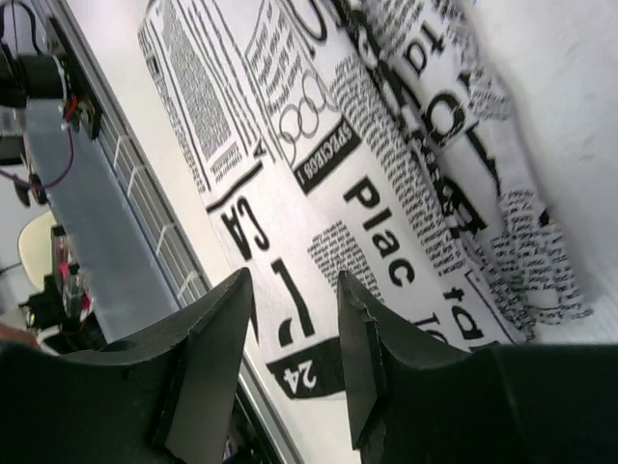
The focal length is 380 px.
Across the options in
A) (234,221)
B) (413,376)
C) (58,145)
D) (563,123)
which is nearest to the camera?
(413,376)

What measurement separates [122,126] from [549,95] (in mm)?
491

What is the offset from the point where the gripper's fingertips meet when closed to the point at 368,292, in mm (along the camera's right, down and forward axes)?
(25, 0, -32)

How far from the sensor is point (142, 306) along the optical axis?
0.627 meters

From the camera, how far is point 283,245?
0.779 ft

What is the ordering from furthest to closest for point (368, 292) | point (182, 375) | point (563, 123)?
1. point (563, 123)
2. point (368, 292)
3. point (182, 375)

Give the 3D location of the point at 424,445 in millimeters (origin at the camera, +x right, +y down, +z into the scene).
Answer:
(16, 29, 52)

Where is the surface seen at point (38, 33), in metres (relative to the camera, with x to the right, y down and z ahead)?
(-0.460, -0.347, 0.635)

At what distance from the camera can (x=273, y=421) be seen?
39.1cm

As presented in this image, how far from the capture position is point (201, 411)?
0.271 feet

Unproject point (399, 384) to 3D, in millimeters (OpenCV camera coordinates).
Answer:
(13, 20, 52)

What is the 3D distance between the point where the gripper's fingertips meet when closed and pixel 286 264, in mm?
90

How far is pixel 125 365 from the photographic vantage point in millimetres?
50

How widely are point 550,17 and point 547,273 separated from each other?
0.099m

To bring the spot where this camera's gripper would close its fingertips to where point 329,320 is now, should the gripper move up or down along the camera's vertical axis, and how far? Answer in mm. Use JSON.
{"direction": "down", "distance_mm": 32}

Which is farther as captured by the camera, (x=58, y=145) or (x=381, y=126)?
(x=58, y=145)

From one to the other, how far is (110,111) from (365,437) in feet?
1.797

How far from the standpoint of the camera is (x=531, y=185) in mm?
155

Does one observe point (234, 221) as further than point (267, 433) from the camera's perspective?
No

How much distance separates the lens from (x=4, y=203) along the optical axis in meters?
2.424

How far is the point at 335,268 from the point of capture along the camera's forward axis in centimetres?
20.9

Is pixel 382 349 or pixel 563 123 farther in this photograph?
pixel 563 123

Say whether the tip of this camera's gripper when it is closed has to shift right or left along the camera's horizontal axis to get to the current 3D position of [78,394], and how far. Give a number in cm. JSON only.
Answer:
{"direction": "left", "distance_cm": 2.1}

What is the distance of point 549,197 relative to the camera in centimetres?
15.7

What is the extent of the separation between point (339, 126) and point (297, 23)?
0.057 m

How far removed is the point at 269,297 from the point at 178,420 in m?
0.191

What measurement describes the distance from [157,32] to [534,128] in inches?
11.50
